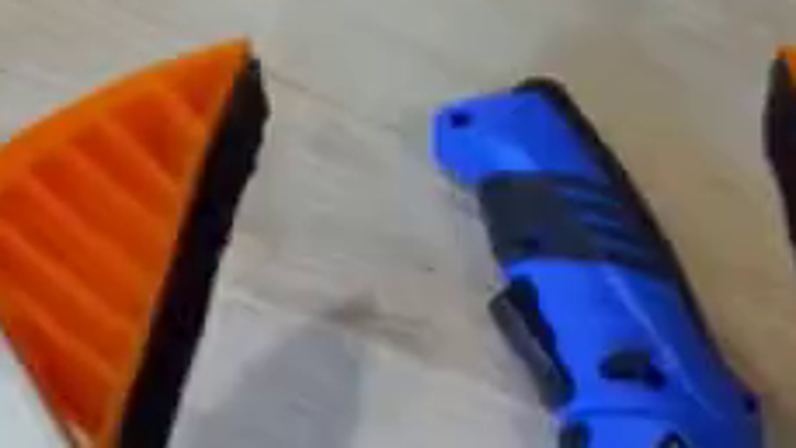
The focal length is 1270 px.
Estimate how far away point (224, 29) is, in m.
0.401
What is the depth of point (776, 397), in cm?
37.4
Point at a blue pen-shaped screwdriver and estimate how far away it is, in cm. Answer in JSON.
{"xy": [658, 432], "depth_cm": 32.6}
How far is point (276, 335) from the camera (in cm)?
36.2
